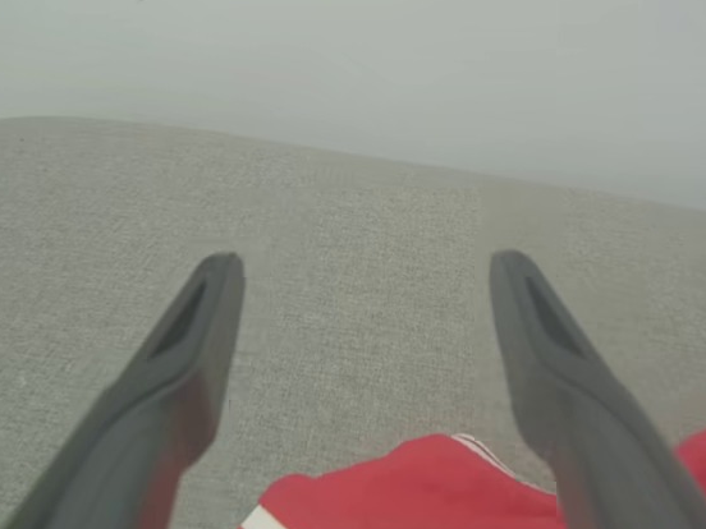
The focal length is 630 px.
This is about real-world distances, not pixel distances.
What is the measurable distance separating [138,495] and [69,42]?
25.93 inches

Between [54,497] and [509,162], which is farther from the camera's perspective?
[509,162]

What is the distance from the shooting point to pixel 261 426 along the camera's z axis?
0.26m

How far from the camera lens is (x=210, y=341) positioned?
0.284 ft

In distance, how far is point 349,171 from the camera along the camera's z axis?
0.44m

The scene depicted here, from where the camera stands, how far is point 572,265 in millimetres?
359

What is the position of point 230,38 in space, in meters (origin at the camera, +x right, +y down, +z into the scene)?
(-0.117, -0.215, 0.591)

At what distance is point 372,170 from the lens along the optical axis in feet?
1.45

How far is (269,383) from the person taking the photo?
0.27 meters

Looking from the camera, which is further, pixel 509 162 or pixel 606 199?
pixel 509 162

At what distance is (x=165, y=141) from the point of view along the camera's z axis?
1.519ft

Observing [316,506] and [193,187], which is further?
[193,187]

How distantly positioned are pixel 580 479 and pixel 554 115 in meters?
0.56

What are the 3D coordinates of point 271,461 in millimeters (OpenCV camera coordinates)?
(-31, 74, 244)

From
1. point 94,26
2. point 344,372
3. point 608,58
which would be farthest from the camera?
point 94,26

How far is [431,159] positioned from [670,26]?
0.810ft

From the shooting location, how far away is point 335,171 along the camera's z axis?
0.44 metres

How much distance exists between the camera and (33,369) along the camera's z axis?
272 millimetres

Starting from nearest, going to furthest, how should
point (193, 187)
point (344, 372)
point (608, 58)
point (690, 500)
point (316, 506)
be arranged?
point (690, 500)
point (316, 506)
point (344, 372)
point (193, 187)
point (608, 58)

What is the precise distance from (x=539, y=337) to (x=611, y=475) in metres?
0.02

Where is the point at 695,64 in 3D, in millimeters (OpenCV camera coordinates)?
(304, -178, 531)

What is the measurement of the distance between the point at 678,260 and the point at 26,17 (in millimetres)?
621

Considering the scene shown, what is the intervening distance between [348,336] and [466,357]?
5.5cm
